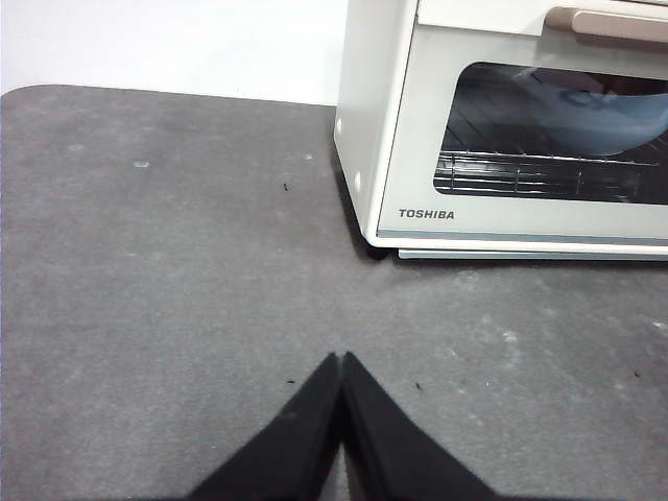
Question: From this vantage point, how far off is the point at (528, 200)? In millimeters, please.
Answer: 346 millimeters from the camera.

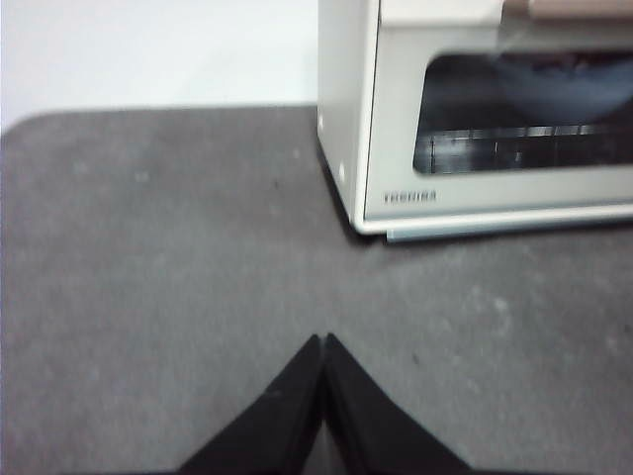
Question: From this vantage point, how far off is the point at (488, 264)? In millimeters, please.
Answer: 359 millimeters from the camera.

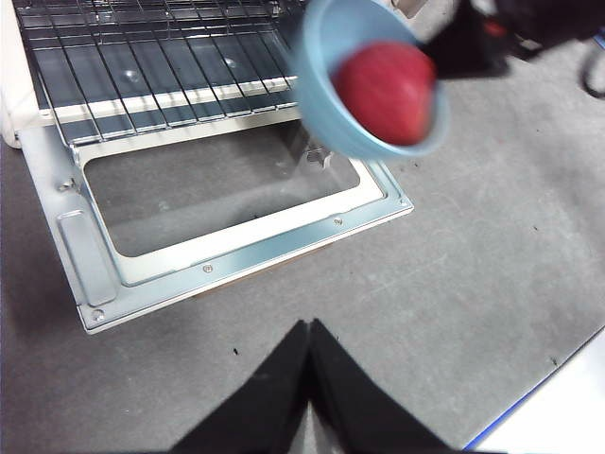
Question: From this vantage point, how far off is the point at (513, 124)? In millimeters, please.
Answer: 633 millimeters from the camera.

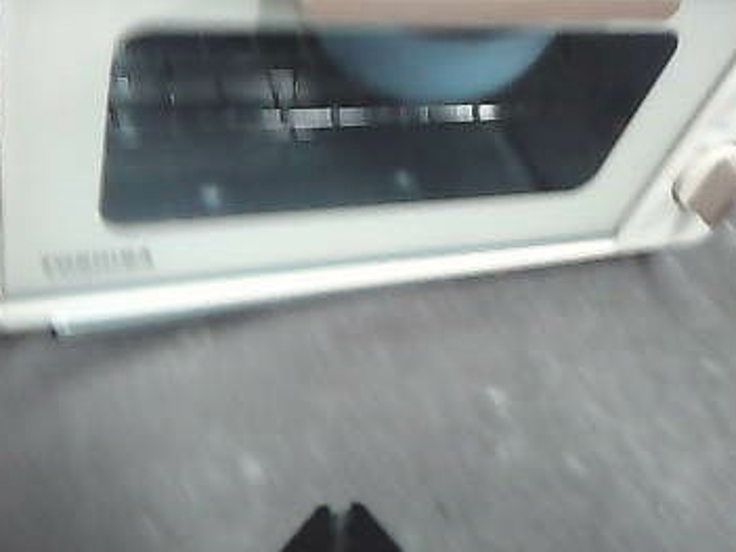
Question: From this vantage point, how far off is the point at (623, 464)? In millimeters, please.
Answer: 439 millimeters from the camera.

